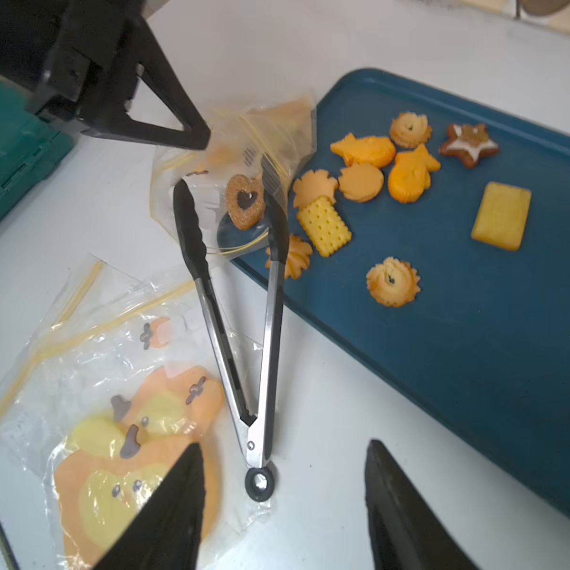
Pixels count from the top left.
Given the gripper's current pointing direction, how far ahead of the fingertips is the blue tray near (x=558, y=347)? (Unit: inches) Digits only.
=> 5.2
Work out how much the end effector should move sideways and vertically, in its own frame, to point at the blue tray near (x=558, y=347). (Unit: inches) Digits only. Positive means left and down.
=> (-8.2, 2.4)
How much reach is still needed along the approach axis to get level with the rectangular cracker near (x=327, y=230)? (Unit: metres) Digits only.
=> 0.224
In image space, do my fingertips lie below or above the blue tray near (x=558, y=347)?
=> below
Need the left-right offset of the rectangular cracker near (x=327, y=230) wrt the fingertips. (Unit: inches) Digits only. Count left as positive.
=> -1.7
